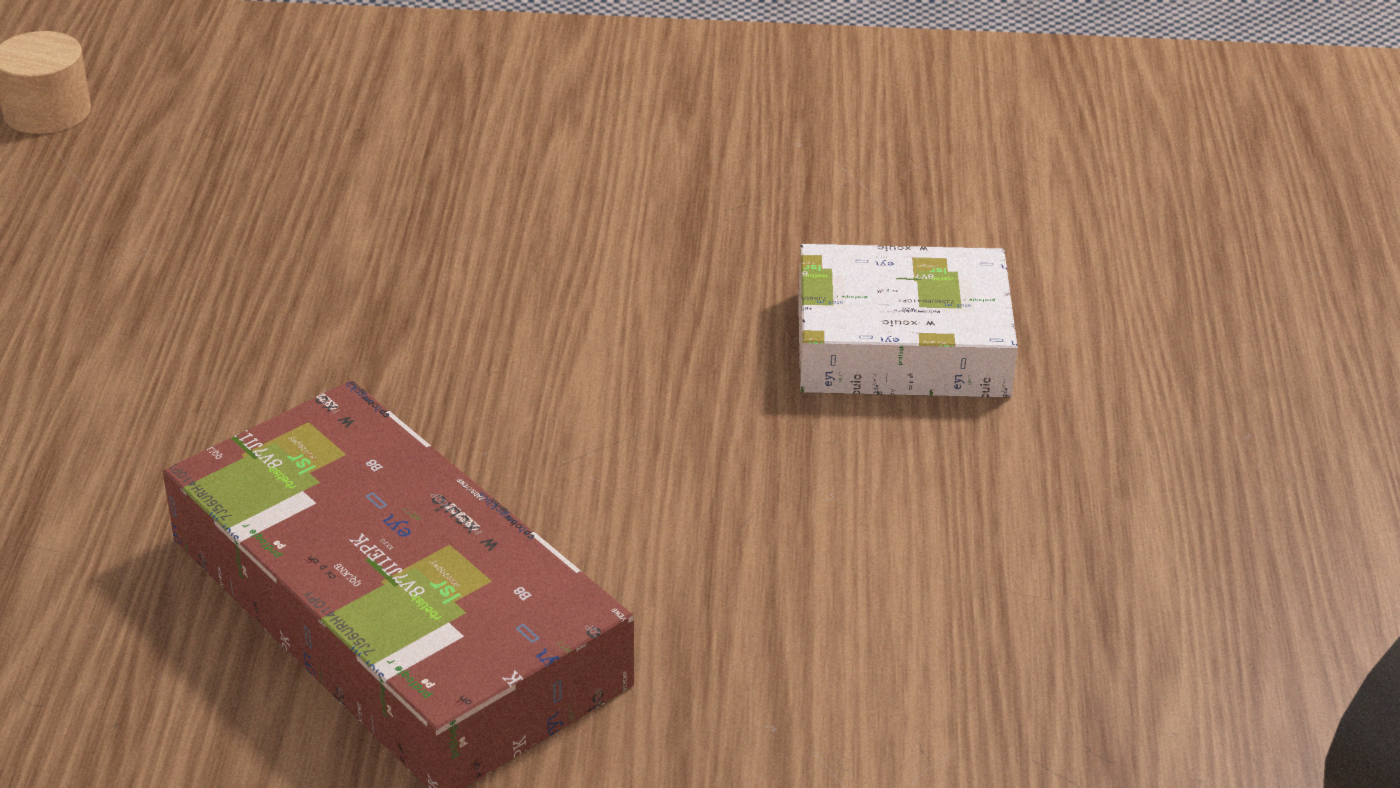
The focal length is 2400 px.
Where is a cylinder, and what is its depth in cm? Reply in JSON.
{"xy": [43, 82], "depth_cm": 115.2}
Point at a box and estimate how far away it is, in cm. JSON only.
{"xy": [905, 321], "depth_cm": 101.5}
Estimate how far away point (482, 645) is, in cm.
84.7
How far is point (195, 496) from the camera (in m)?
0.907
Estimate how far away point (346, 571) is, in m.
0.876
